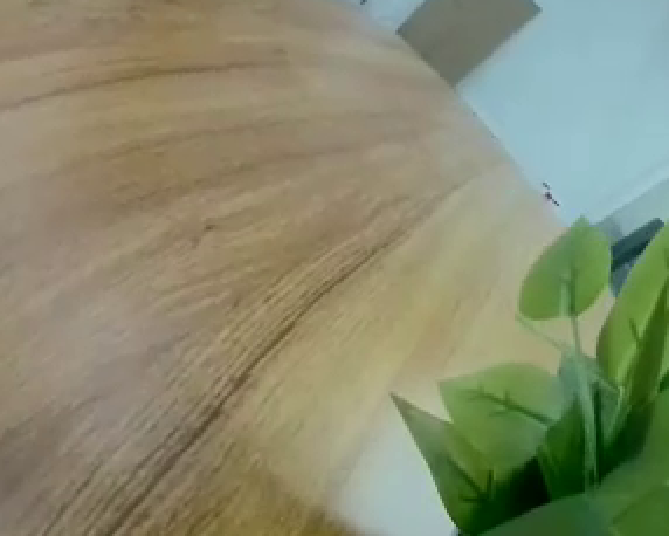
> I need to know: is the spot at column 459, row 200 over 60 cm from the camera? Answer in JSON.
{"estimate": false}
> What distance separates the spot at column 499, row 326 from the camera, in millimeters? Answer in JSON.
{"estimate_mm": 267}
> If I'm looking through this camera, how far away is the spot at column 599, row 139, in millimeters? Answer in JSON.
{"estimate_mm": 2185}
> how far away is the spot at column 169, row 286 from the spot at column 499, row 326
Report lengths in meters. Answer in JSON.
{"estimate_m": 0.236}
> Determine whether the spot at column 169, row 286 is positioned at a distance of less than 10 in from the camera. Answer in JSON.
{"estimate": true}
